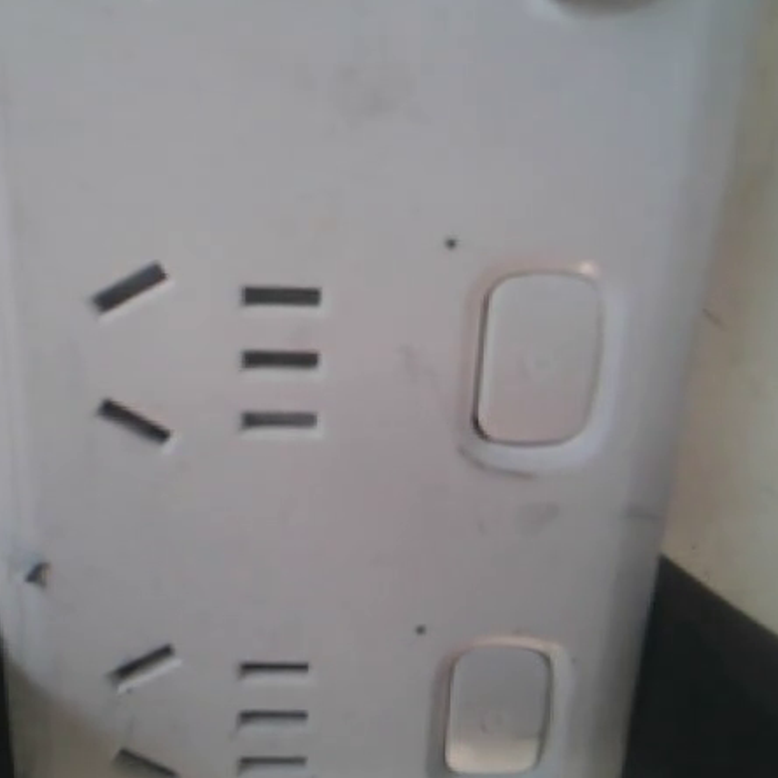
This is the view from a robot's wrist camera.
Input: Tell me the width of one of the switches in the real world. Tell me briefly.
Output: Probably around 0.010 m.
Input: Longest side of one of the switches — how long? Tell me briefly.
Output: Best guess, 0.016 m.
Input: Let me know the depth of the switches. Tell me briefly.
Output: About 0.077 m from the camera.
